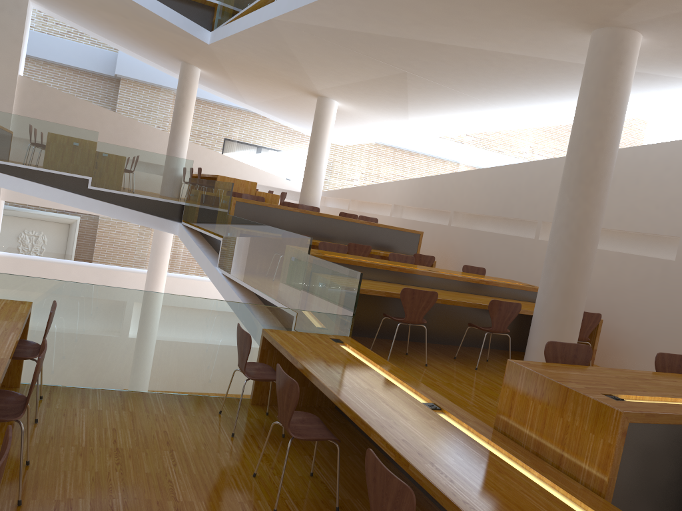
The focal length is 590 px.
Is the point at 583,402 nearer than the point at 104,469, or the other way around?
the point at 583,402

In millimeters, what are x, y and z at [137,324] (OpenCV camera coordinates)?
(-1513, 512, 4391)

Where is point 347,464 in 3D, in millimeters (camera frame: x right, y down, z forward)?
(41, 1360, 3848)

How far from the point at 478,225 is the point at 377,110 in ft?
10.4

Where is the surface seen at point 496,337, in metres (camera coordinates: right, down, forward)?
(1.81, 0.95, 6.89)

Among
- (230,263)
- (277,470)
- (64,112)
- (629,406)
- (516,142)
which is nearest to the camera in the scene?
(629,406)

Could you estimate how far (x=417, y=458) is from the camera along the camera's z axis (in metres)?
2.56

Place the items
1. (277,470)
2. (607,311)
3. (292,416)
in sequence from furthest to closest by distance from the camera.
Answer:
(607,311) > (277,470) > (292,416)

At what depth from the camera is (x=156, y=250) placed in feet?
42.8

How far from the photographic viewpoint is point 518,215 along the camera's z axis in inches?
344

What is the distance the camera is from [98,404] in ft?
13.4

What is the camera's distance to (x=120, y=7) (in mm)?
10549

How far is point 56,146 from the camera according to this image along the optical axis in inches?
381

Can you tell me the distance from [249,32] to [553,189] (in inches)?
194

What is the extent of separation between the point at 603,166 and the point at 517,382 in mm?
2925

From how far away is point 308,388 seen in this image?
480cm

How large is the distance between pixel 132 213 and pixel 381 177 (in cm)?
550

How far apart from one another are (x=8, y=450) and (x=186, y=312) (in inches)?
106

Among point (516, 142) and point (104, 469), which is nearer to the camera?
point (104, 469)

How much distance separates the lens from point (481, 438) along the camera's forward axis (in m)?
3.04

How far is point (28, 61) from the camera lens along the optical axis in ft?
44.0

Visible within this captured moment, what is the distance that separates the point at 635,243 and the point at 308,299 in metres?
4.13

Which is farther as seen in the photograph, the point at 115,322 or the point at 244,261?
the point at 244,261
